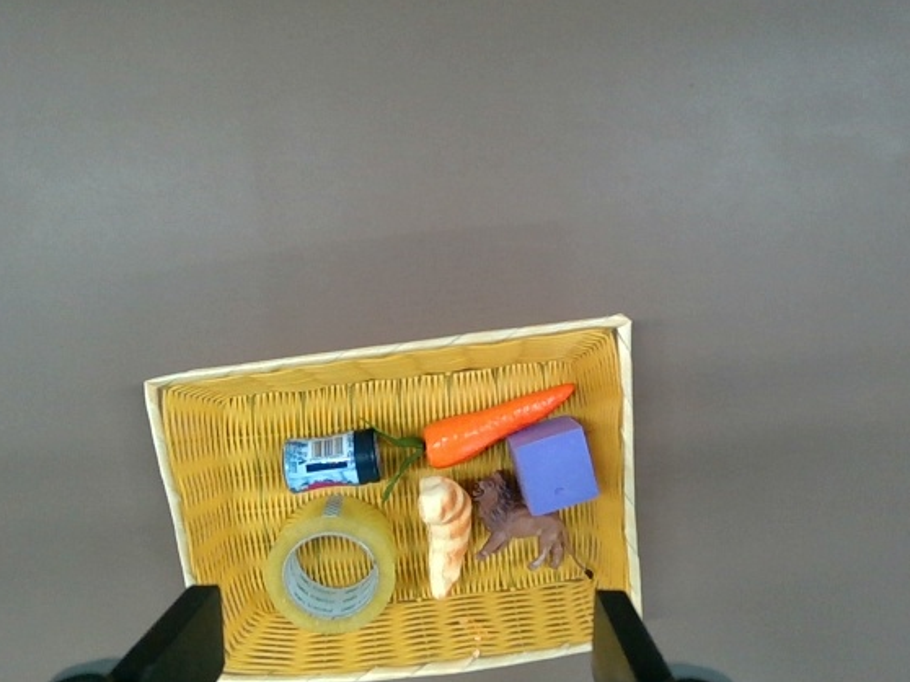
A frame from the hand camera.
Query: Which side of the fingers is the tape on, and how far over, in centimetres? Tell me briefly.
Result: From here, 11.1 cm left.
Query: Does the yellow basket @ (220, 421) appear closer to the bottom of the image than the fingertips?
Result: No.
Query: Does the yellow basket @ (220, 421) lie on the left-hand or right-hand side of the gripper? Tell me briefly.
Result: Left for the yellow basket.
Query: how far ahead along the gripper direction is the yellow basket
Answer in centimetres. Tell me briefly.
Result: About 39.7 cm.
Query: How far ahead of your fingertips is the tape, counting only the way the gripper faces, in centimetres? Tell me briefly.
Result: 38.0 cm.
